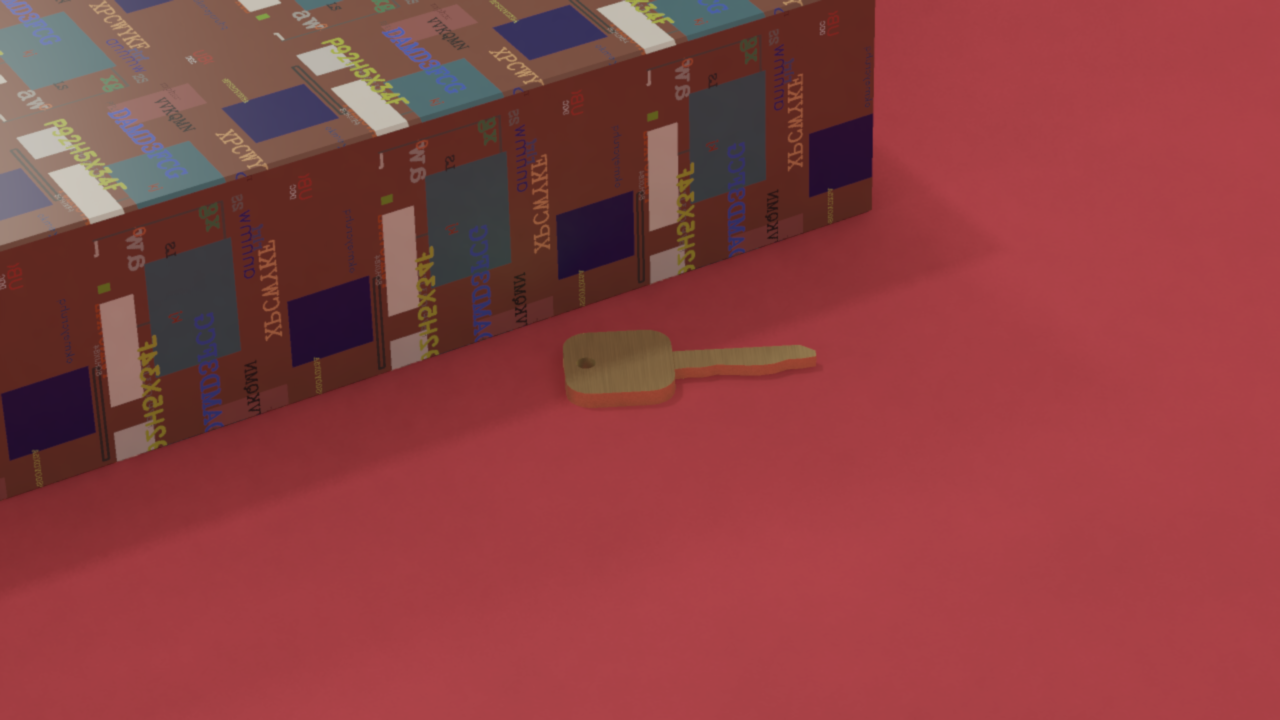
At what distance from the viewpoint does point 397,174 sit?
0.81 meters

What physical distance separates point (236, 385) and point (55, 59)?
0.256 feet

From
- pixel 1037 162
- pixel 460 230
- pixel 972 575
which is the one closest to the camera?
pixel 972 575

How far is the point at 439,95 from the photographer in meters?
0.81

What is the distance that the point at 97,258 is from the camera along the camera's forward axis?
0.78m

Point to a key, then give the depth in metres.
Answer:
(657, 367), 0.823 metres

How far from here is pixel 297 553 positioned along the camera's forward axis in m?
0.78

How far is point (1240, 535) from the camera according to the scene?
778 millimetres

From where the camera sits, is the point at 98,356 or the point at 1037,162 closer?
the point at 98,356

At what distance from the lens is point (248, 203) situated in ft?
2.59

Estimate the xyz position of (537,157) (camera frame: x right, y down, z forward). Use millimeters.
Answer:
(-21, -41, 822)

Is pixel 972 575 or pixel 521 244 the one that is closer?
pixel 972 575

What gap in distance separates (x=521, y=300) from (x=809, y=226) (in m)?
0.07

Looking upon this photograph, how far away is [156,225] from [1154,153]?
0.782 feet

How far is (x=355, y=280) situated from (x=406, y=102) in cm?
3.7

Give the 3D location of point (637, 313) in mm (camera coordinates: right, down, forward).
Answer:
(-1, -10, 846)

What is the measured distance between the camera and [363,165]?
0.80 metres

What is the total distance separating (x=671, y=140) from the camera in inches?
32.98
